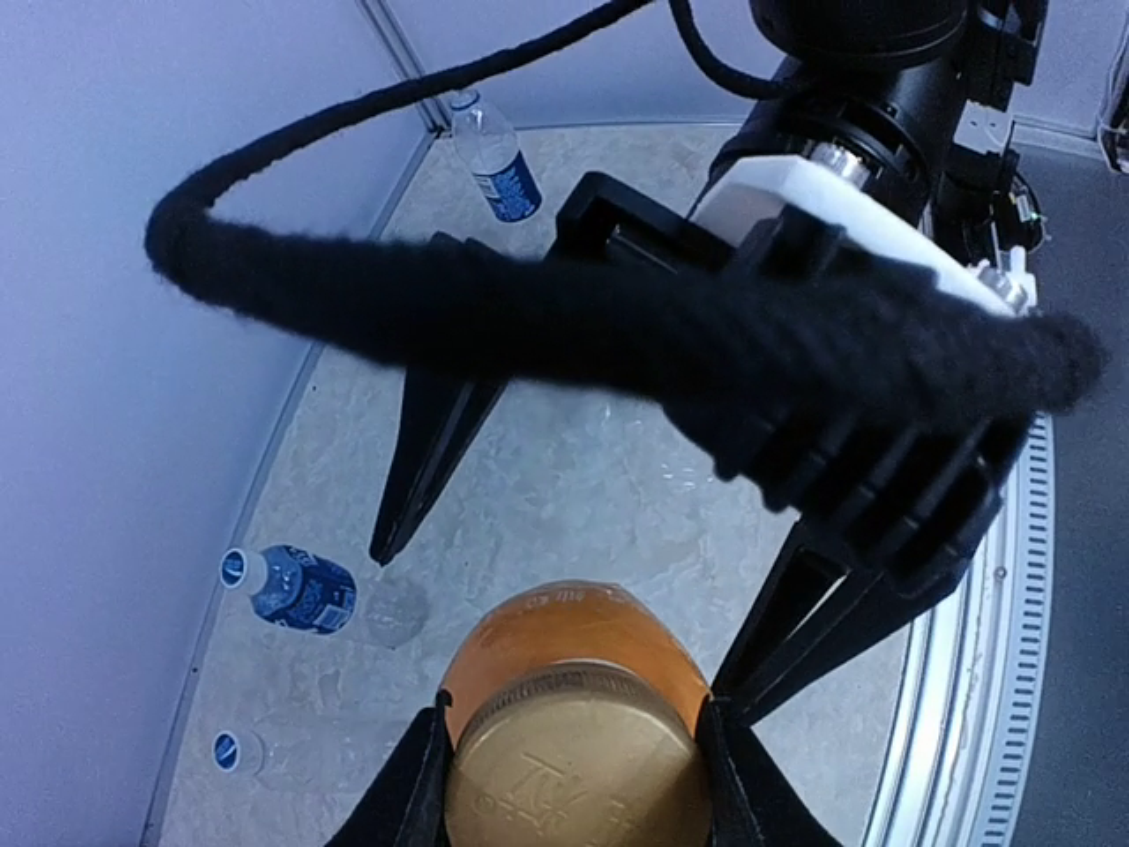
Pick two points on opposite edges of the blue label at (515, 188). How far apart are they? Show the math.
Real span: about 5.3 cm
Opposite edges: (489, 202), (533, 179)
Span in pixels = sqrt((533 - 489)^2 + (202 - 179)^2) = 50 px
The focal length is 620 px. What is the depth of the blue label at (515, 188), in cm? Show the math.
Distance = focal length * real span / span in pixels = 620 * 5.3 / 50 = 65.7 cm
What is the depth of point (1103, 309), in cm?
48.0
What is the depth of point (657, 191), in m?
0.717
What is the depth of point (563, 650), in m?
0.105
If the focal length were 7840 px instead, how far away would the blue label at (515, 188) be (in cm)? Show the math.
Distance = focal length * real span / span in pixels = 7840 * 5.3 / 50 = 831.0 cm
